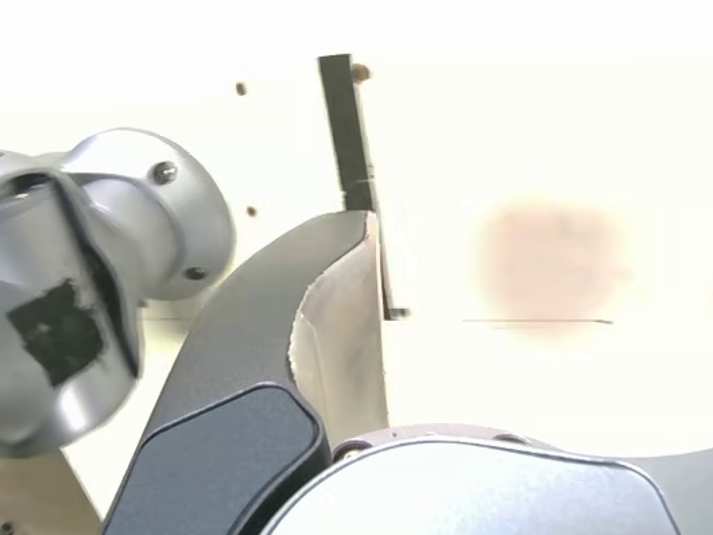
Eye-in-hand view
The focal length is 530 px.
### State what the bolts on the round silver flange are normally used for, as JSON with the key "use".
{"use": "fastening parts together"}

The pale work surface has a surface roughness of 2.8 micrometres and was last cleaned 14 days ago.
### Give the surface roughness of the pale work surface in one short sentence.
The surface roughness of the pale work surface is 2.8 micrometres.

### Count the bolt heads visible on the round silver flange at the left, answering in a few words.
Two bolt heads

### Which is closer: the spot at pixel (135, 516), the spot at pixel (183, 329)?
The spot at pixel (135, 516)

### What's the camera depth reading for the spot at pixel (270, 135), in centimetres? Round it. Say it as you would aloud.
Twenty-seven centimetres

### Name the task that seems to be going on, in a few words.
Unclear, perhaps reaching toward a dark strip

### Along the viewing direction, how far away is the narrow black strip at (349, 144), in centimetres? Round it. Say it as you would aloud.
Twenty-seven centimetres

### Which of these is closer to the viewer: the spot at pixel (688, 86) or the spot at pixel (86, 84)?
The spot at pixel (688, 86)

